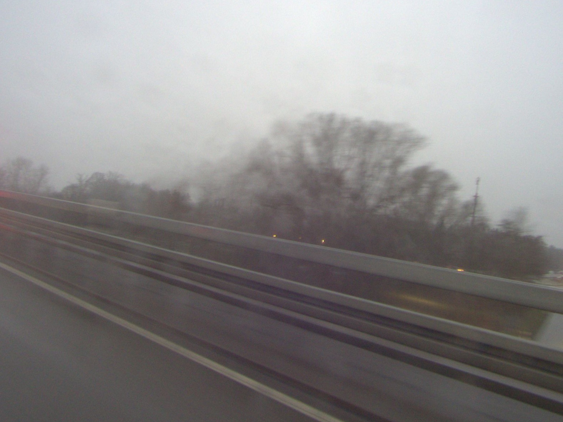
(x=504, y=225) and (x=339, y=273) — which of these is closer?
(x=339, y=273)

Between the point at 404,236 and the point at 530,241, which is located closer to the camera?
the point at 404,236

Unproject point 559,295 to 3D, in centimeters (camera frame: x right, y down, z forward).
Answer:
(227, 66, 277)

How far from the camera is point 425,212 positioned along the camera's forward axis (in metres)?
47.1

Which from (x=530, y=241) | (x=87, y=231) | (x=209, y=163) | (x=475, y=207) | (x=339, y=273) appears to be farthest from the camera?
(x=475, y=207)

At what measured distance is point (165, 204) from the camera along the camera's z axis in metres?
15.8

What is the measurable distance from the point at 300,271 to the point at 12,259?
5947 millimetres

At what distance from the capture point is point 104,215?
6321 mm

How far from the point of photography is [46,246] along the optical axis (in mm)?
8094

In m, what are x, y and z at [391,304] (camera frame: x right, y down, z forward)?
(7.63, 6.20, 23.83)

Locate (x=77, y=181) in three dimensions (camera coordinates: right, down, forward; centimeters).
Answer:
(-347, -48, 612)

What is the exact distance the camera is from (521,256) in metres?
43.9

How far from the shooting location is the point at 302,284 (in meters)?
22.8

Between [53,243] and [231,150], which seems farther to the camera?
[231,150]

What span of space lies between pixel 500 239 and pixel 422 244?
17.0 metres

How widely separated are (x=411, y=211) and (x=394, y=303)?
30618mm

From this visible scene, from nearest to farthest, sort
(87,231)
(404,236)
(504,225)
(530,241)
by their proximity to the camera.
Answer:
(87,231)
(404,236)
(530,241)
(504,225)

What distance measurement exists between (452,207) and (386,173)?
14.0m

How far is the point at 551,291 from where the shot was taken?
280 cm

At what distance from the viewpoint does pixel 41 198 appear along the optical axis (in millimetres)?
8187

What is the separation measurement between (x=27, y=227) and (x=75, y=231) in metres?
2.34

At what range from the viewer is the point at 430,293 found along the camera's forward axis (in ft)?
13.1

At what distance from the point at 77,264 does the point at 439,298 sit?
18.7ft
